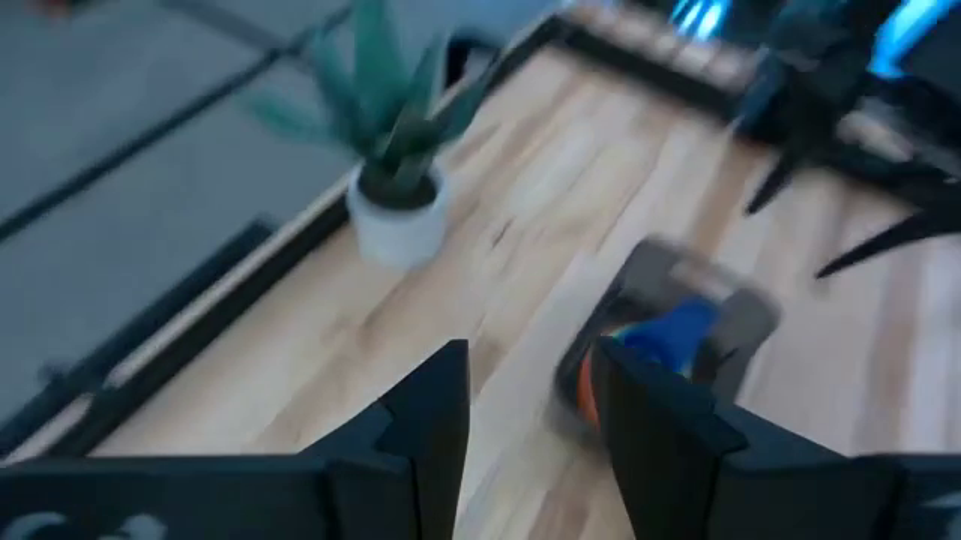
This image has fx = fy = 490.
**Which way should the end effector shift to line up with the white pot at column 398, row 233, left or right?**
Left.

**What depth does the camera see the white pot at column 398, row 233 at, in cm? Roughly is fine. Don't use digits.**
Forty-seven centimetres.

